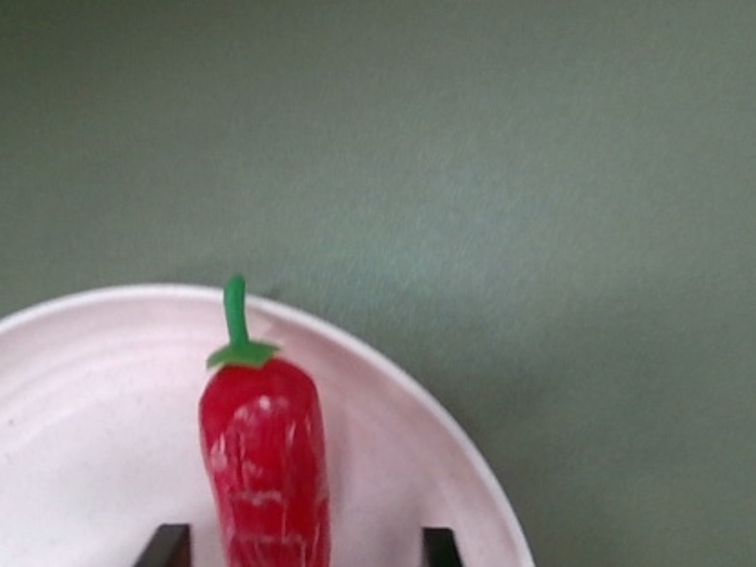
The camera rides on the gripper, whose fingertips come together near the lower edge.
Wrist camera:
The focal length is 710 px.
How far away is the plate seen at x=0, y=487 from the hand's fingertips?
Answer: 98 mm, roughly.
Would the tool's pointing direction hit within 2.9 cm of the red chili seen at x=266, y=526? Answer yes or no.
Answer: yes
